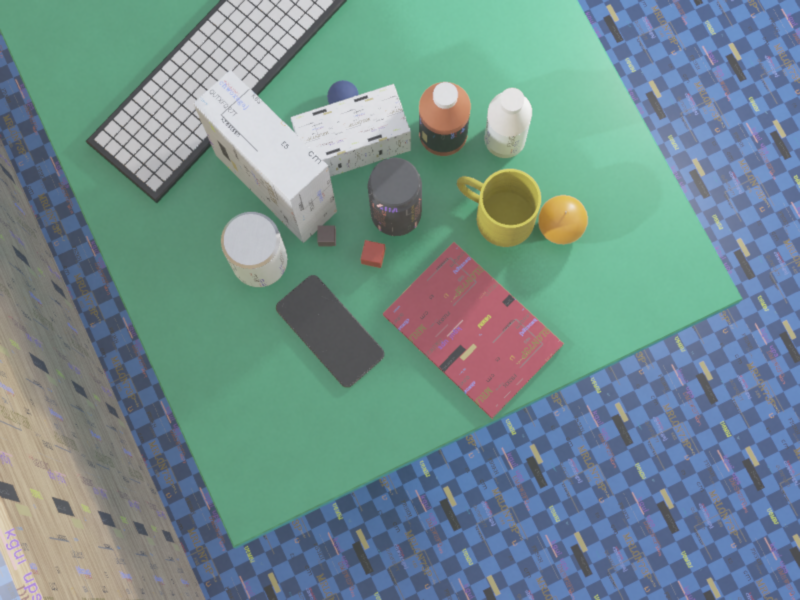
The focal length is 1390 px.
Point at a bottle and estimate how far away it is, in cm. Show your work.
Position in the image: (507, 123)
Edge pixels: (487, 118), (528, 127)
Size in pixels = sqrt((528 - 487)^2 + (127 - 118)^2) = 42 px
True size ≈ 5.4 cm
Distance from the camera = focal length * true size / size in pixels = 1390 * 5.4 / 42 = 178.7 cm
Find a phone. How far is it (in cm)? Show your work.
Position in the image: (330, 331)
Edge pixels: (293, 289), (367, 372)
Size in pixels = sqrt((367 - 293)^2 + (372 - 289)^2) = 111 px
True size ≈ 14.9 cm
Distance from the camera = focal length * true size / size in pixels = 1390 * 14.9 / 111 = 186.6 cm
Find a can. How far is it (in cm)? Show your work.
Position in the image: (254, 249)
Edge pixels: (228, 259), (280, 239)
Size in pixels = sqrt((280 - 228)^2 + (259 - 239)^2) = 56 px
True size ≈ 7.0 cm
Distance from the camera = focal length * true size / size in pixels = 1390 * 7.0 / 56 = 173.8 cm
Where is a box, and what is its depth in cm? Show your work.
Position in the image: (356, 130)
Edge pixels: (342, 101), (363, 165)
Size in pixels = sqrt((363 - 342)^2 + (165 - 101)^2) = 67 px
True size ≈ 9.3 cm
Distance from the camera = focal length * true size / size in pixels = 1390 * 9.3 / 67 = 192.9 cm
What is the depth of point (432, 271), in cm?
183.3
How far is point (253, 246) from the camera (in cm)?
174.1
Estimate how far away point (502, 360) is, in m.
1.807
